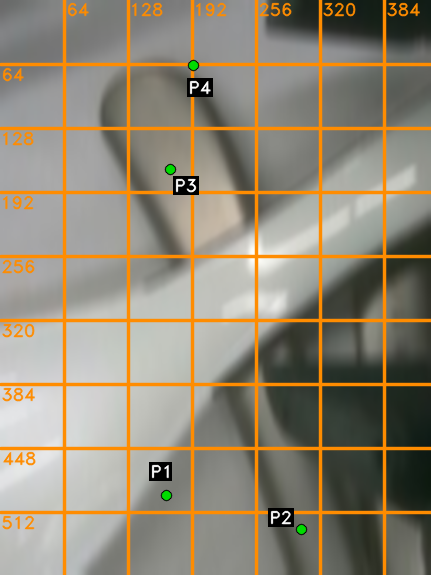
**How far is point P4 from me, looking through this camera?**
~122 millimeters

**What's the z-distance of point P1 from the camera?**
~119 millimeters

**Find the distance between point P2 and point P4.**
~75 millimeters

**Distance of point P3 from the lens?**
~116 millimeters

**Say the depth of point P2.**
~106 millimeters

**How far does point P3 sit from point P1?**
~52 millimeters

